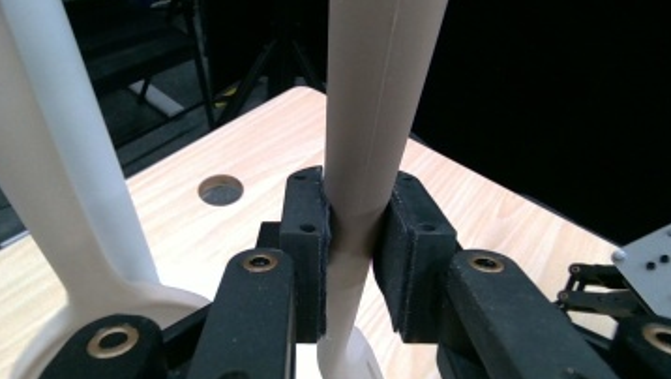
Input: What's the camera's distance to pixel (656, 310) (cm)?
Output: 21.0
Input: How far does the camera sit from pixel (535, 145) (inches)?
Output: 47.1
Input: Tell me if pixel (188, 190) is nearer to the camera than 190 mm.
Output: no
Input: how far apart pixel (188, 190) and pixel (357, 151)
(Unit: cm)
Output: 40.4
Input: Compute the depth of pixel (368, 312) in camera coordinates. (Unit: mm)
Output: 374
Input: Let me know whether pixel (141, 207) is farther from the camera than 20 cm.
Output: yes
